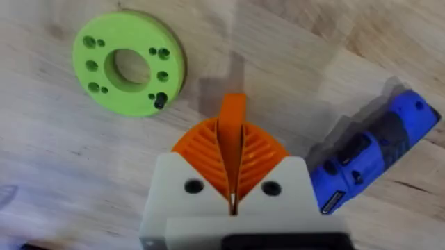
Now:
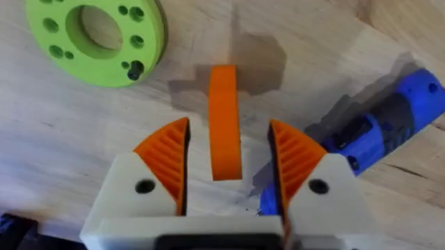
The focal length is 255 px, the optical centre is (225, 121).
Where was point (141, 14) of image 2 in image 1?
[167, 53]
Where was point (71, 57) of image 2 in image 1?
[106, 91]
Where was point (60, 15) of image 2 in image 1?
[100, 57]
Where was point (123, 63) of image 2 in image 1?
[150, 95]
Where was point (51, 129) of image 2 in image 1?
[78, 157]
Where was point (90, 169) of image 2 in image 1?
[111, 195]
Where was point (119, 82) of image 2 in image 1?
[144, 112]
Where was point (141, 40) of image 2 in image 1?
[166, 75]
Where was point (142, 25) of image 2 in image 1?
[168, 62]
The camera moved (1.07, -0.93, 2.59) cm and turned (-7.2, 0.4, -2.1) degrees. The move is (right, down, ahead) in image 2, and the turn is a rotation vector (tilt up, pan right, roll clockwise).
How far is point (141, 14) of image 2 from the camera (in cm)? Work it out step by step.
Match in image 1: (167, 53)
Lens distortion: small
Corrected for the turn = (167, 53) rotated by (7.2, -0.4, 2.1) degrees = (166, 15)
Shift in x = 166 − 141 = 25 px
Pixels from centre = 166 − 225 = -59 px
Depth = (focal length × move right − pixels from centre × move ahead) / shift = (255 × 1.07 − (-59) × 2.59) / 25 = (272.85 − (-152.81)) / 25 = 425.66 / 25 = 17.0 cm
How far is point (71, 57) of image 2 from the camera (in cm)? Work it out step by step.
Match in image 1: (106, 91)
Lens distortion: small
Corrected for the turn = (106, 91) rotated by (7.2, -0.4, 2.1) degrees = (103, 53)
Shift in x = 103 − 71 = 32 px
Pixels from centre = 103 − 225 = -122 px
Depth = (focal length × move right − pixels from centre × move ahead) / shift = (255 × 1.07 − (-122) × 2.59) / 32 = (272.85 − (-315.98)) / 32 = 588.83 / 32 = 18.4 cm
